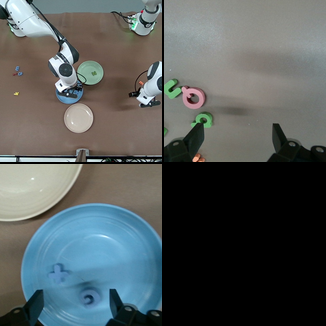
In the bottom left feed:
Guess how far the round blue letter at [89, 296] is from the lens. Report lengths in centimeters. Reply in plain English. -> Around 20.1 centimetres.
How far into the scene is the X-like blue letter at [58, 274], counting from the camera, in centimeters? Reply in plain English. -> Somewhere near 19.8 centimetres.
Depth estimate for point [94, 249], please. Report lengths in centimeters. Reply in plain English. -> Approximately 19.2 centimetres.
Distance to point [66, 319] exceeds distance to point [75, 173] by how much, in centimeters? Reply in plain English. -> Roughly 3.9 centimetres.
